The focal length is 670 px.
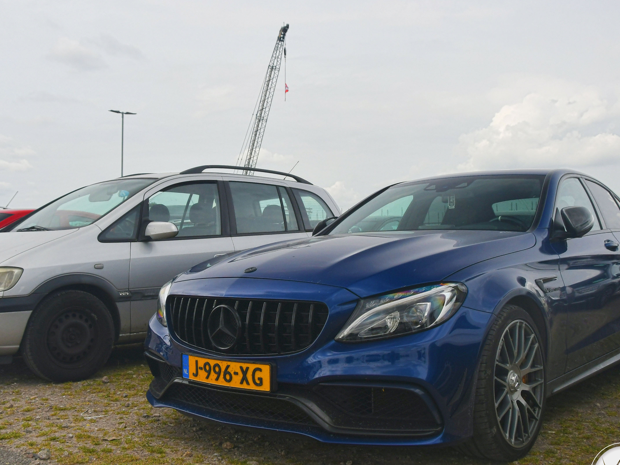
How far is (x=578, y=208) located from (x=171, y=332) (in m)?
2.42

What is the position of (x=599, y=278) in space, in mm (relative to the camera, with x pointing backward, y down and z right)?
(-4144, 281, 1777)

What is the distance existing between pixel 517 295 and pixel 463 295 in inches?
15.7

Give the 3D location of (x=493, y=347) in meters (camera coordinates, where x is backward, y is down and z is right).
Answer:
(-3.00, 0.51, 0.81)

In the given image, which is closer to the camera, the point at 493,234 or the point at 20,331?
the point at 493,234

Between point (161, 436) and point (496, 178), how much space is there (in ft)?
8.71

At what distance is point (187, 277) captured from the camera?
3.71 meters

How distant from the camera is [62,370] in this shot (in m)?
4.97

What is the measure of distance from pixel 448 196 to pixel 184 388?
2113 mm

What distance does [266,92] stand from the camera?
64.4 meters

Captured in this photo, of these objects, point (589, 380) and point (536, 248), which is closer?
point (536, 248)

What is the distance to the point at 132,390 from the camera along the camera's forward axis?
15.7 ft

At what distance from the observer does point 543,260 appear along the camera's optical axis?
362 cm

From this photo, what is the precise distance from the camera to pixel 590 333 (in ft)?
13.0

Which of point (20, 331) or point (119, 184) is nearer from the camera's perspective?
point (20, 331)

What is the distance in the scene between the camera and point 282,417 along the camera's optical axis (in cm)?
306

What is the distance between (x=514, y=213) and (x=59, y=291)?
130 inches

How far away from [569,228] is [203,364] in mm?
2223

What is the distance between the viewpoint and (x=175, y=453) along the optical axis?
11.2 feet

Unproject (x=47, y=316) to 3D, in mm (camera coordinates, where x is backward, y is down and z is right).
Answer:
(-4906, 616, -1929)

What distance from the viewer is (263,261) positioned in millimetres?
3521

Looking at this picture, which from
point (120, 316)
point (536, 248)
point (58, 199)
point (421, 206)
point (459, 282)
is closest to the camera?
point (459, 282)

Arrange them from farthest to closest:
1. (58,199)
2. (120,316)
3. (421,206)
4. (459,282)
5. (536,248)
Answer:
1. (58,199)
2. (120,316)
3. (421,206)
4. (536,248)
5. (459,282)
